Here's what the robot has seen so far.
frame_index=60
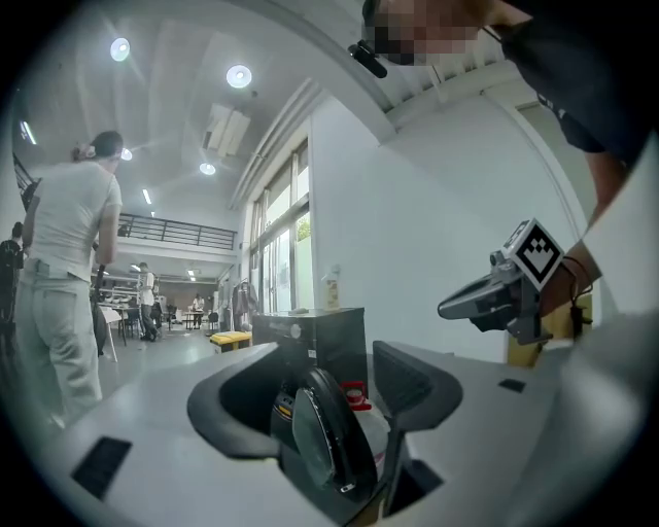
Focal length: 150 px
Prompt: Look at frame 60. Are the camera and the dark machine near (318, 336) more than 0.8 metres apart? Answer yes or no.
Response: no

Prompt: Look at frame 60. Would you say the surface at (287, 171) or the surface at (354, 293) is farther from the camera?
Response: surface at (287, 171)

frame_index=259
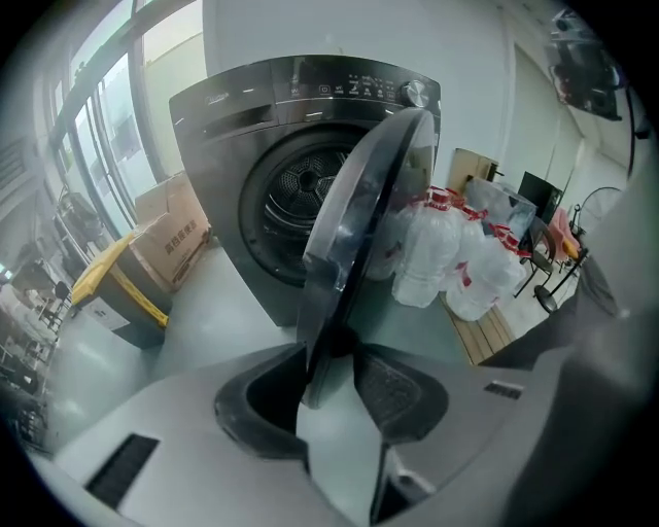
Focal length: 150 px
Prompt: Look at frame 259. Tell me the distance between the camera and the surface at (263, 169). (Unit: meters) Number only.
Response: 0.274

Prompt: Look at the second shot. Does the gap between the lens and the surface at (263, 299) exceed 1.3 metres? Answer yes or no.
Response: no

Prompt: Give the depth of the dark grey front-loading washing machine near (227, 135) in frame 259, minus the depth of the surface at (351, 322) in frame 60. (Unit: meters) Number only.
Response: -0.651

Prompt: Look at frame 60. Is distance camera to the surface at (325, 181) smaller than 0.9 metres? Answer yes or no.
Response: no

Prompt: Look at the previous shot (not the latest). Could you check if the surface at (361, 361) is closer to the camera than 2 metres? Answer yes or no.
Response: yes

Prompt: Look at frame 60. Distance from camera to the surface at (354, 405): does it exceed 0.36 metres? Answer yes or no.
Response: yes

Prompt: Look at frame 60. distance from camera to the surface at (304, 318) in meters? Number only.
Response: 0.671

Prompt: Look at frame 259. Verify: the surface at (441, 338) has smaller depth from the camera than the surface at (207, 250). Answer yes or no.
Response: yes

